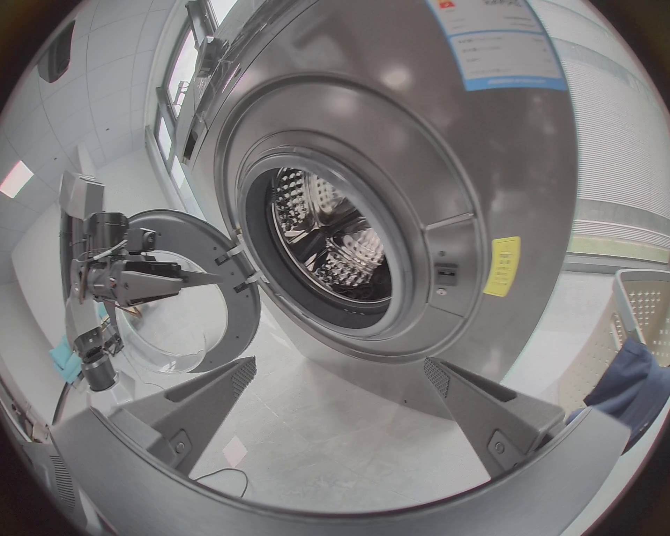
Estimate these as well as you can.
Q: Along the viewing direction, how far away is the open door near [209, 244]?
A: ~13.1 inches
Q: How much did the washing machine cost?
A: I can't tell the washing machine's price from this photo.
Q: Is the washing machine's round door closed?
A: No, it's open.
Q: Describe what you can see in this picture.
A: A grey front-loading washing machine stands with its round door open and its metal drum showing, with a robot arm on the left, gripper jaws in the foreground and a light basket with dark blue cloth on the right.
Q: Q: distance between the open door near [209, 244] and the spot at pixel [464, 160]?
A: ~16.6 inches
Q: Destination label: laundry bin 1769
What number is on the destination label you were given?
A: The destination label says laundry bin 1769.
